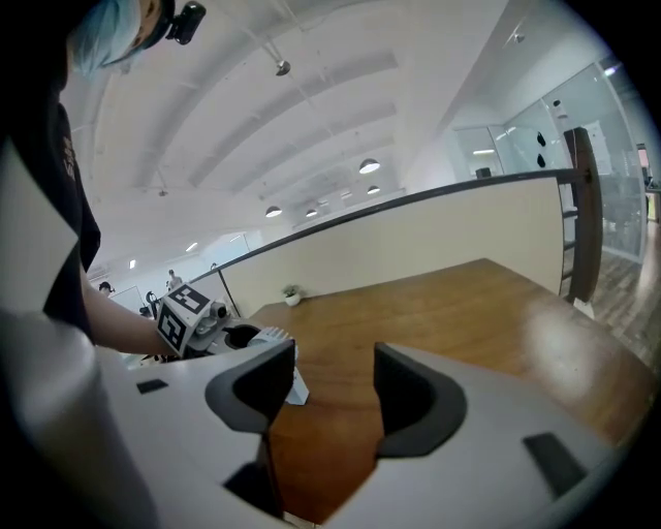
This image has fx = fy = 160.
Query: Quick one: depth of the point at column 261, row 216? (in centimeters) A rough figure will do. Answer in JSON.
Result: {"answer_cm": 534}
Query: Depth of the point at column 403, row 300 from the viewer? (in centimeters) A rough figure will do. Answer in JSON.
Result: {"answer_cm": 41}
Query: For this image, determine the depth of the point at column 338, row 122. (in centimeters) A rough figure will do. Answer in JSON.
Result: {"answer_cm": 293}
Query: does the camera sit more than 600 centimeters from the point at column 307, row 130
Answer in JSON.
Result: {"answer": false}
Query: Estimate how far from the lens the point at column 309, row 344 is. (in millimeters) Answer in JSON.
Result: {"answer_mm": 355}
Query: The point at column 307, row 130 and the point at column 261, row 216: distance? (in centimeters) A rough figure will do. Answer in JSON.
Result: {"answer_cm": 340}
